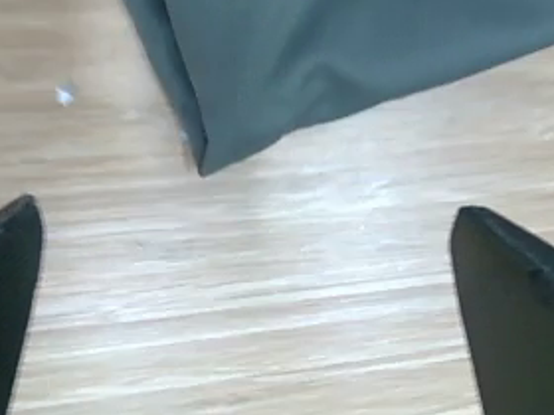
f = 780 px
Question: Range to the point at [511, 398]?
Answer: That's 12.1 centimeters.

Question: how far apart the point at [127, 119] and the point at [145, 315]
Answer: 7.3 centimeters or so.

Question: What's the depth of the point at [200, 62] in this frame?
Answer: 25.9 centimeters from the camera.

